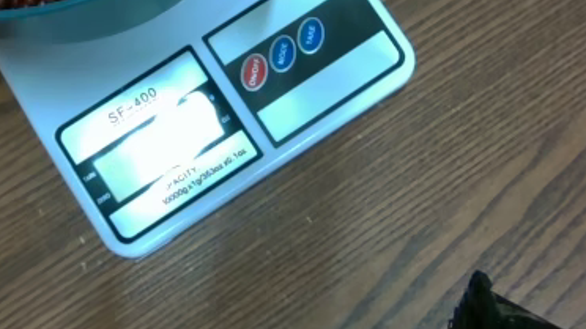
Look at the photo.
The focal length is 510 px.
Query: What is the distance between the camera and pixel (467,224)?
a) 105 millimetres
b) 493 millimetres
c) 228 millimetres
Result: c)
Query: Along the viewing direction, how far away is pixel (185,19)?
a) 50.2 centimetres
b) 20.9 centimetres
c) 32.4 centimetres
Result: b)
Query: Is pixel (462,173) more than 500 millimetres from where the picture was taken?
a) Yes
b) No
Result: b)
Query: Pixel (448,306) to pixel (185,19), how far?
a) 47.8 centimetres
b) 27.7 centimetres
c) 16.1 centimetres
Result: c)
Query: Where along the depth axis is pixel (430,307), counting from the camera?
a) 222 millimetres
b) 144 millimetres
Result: a)
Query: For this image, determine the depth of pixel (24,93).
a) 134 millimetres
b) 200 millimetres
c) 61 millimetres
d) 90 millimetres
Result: b)
